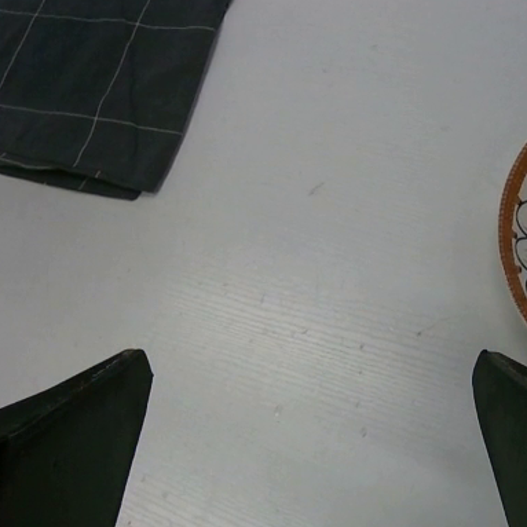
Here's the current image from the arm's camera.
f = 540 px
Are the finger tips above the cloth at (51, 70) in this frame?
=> No.
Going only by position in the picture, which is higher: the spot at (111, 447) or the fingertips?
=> In the picture, the fingertips appear higher than the spot at (111, 447).
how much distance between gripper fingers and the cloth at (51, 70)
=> The fingertips are 15.4 in from the cloth at (51, 70).
